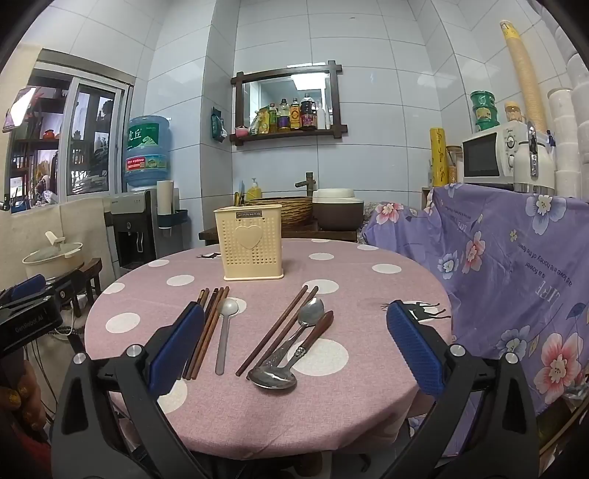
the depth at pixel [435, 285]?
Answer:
Roughly 0.385 meters.
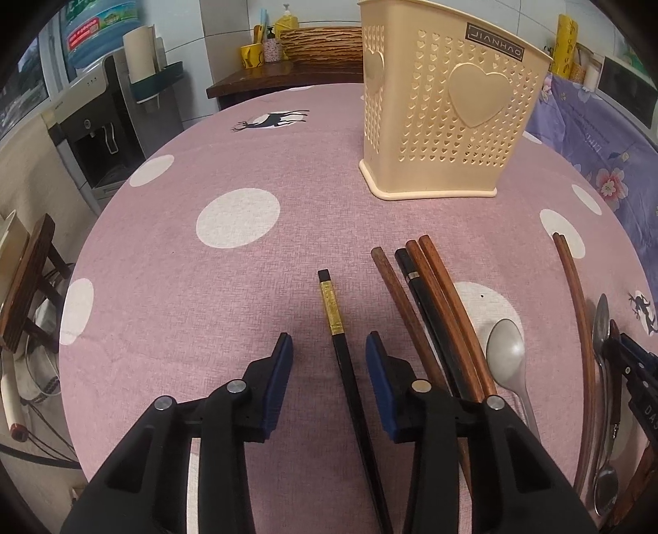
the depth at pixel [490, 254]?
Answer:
Roughly 0.160 meters.
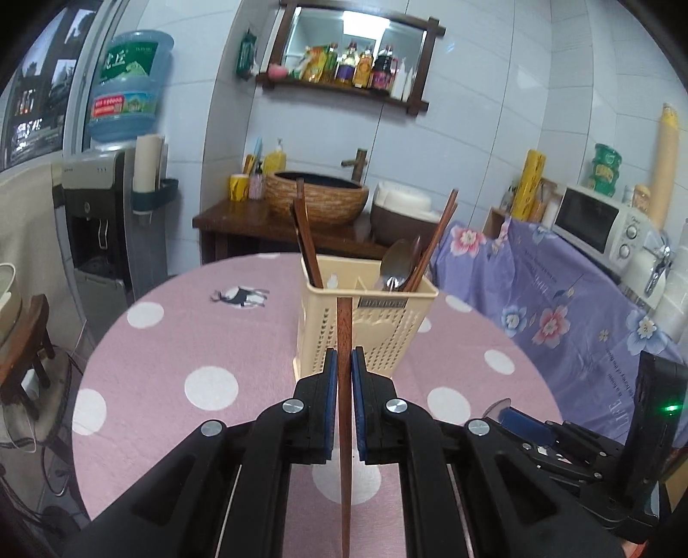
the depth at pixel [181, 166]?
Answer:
Roughly 0.737 meters.
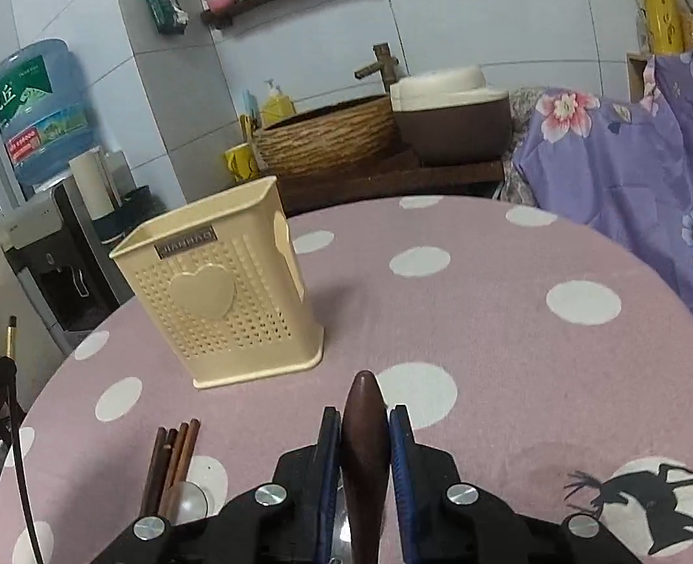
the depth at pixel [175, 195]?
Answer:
Roughly 1.017 meters.
